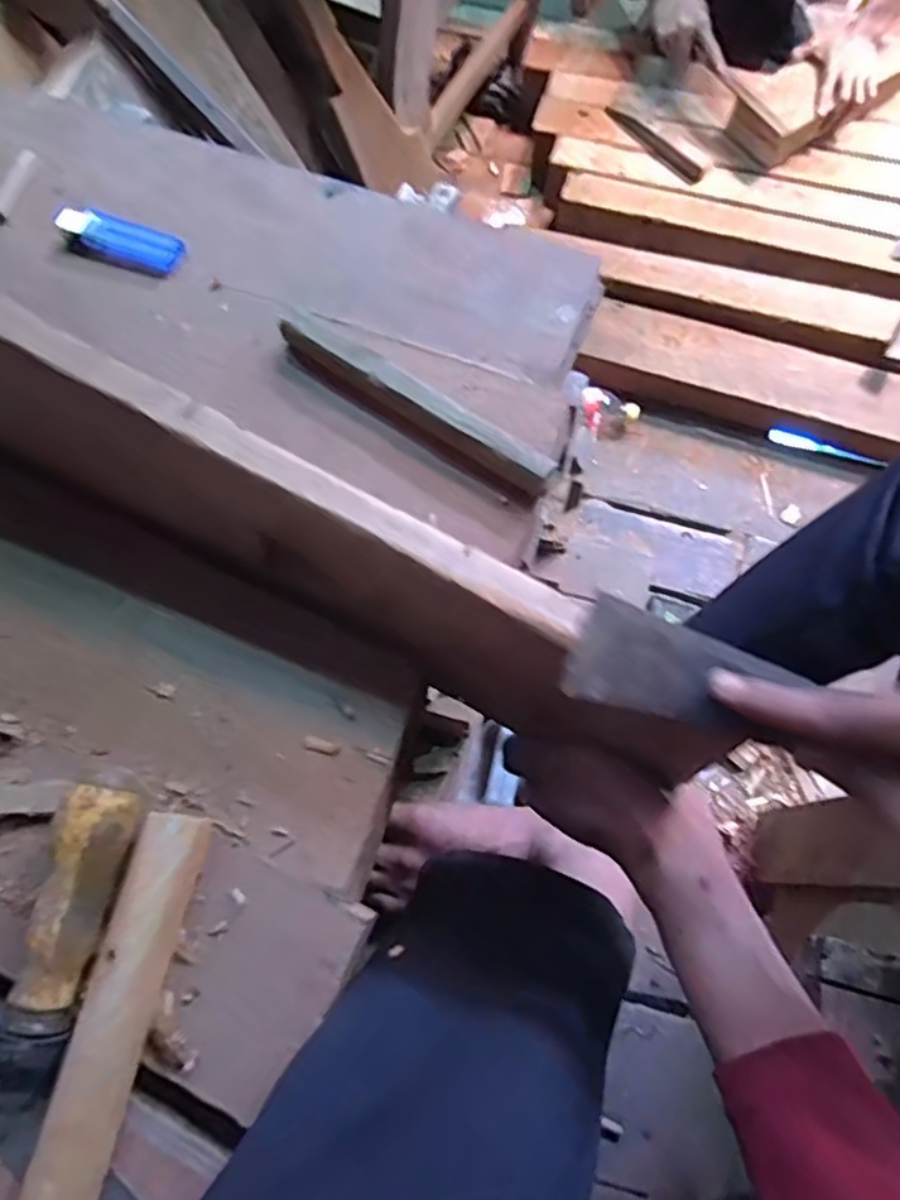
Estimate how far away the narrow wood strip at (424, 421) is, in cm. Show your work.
Endpoints: (280, 334), (569, 437)
True size ~ 17.8 cm
Apparent size = sqrt((569 - 280)**2 + (437 - 334)**2) = 307 px
Focal length ~ 750 px
Distance from the camera = focal length * true size / apparent size = 750 * 17.8 / 307 = 43.5 cm
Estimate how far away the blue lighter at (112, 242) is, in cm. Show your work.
Endpoints: (54, 221), (183, 262)
True size ~ 8.9 cm
Apparent size = sqrt((183 - 54)**2 + (262 - 221)**2) = 135 px
Distance from the camera = focal length * true size / apparent size = 750 * 8.9 / 135 = 49.4 cm
